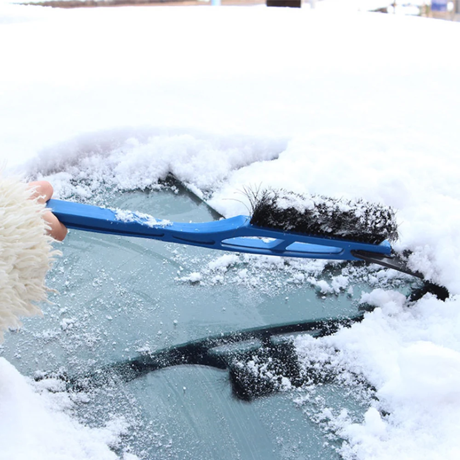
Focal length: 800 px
What's the actual width across the blue snow brush at (265,228)?
A. 47 millimetres
B. 77 millimetres
B. 77 millimetres
Estimate the camera's range to the blue plastic handle at (210,234).
A. 467 millimetres
B. 1008 millimetres
B. 1008 millimetres
camera to the blue snow brush at (265,228) distance pls
A. 2138 millimetres
B. 995 millimetres
C. 4595 millimetres
D. 463 millimetres
B. 995 millimetres
